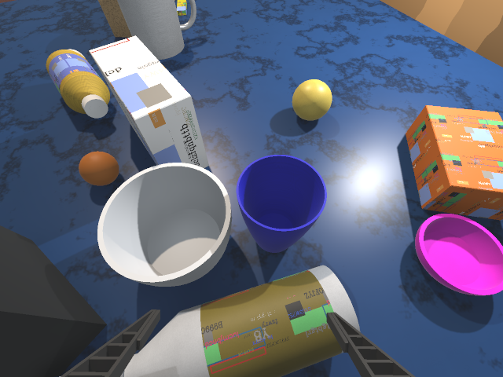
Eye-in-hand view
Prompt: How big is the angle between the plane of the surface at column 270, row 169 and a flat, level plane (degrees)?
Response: 85 degrees

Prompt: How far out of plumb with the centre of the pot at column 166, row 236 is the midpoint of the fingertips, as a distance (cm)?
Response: 10.8 centimeters

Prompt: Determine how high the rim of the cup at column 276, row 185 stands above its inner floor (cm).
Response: 8.7 centimeters

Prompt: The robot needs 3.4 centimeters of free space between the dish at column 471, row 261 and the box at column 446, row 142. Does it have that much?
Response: No

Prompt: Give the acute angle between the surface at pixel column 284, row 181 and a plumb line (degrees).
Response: 8 degrees

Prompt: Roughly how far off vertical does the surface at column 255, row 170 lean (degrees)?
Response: 4 degrees

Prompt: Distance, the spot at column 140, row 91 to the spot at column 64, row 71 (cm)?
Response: 20.6 centimeters

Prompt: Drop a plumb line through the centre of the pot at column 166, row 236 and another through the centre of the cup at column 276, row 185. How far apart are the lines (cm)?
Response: 9.9 centimeters

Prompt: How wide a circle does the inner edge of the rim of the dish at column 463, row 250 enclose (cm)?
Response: 7.2 centimeters

